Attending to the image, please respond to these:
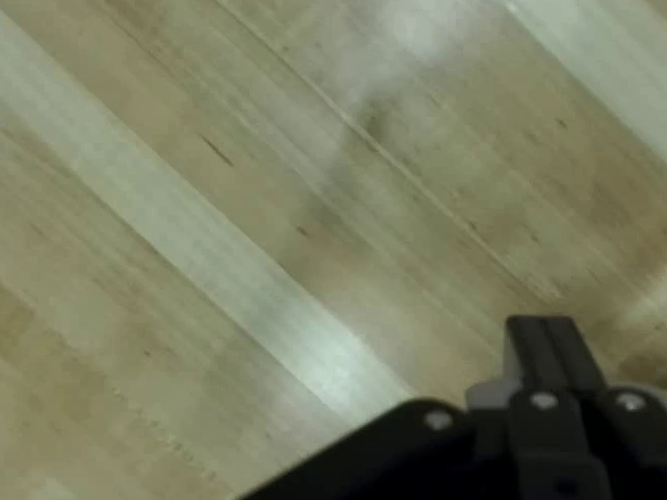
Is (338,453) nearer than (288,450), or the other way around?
(338,453)

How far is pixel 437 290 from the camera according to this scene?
0.23m

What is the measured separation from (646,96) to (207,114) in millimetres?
134

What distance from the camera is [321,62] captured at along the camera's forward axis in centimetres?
23.0

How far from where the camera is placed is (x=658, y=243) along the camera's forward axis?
8.32 inches

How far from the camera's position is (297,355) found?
10.06 inches

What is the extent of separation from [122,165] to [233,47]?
56mm

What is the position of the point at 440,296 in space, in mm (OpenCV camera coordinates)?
(34, 15, 235)

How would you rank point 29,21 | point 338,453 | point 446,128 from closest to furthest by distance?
point 338,453 < point 446,128 < point 29,21

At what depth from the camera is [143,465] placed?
0.934ft

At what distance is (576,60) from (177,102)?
12.5 centimetres

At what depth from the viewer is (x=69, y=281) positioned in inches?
10.83

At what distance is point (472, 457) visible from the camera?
116 millimetres

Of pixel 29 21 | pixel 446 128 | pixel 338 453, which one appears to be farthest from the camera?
pixel 29 21

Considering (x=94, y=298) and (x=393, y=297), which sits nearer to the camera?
(x=393, y=297)

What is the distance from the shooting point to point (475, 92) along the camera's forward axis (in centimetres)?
21.8

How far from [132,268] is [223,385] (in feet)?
0.17

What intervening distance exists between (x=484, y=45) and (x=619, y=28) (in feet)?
0.12

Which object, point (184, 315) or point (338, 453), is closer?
point (338, 453)

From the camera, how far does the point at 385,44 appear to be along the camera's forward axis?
22.3cm

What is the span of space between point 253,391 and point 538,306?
104 millimetres

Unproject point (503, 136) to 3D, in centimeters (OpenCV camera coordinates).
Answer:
(5.1, -3.4, 21.8)

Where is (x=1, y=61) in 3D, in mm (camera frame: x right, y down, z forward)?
(-108, -62, 262)
